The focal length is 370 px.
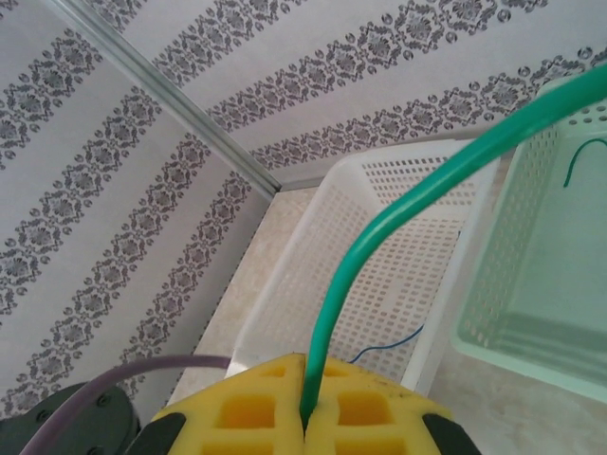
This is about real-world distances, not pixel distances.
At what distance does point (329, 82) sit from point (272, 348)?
412mm

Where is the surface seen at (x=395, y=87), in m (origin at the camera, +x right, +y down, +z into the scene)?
(0.136, -0.212, 0.546)

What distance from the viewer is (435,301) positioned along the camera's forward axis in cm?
34.3

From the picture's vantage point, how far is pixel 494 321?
0.383 m

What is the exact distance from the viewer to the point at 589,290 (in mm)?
360

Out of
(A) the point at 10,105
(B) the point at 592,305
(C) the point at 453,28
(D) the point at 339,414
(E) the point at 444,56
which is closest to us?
(D) the point at 339,414

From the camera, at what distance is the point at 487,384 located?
37.5 centimetres

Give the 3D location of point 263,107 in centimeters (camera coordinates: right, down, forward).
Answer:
(-7.7, -23.6, 71.0)

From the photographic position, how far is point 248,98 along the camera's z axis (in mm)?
703

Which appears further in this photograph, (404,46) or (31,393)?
(31,393)

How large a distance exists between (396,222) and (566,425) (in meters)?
0.377

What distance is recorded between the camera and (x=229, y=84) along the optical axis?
0.693 metres

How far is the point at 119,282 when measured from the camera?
2.344 ft

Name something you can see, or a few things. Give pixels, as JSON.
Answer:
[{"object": "green cable", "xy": [379, 237]}, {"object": "blue cable", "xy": [400, 342]}]

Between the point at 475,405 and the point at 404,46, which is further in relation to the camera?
the point at 404,46

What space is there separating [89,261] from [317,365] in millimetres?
728

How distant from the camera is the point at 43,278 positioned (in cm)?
63.1

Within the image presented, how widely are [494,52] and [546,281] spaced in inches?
10.74
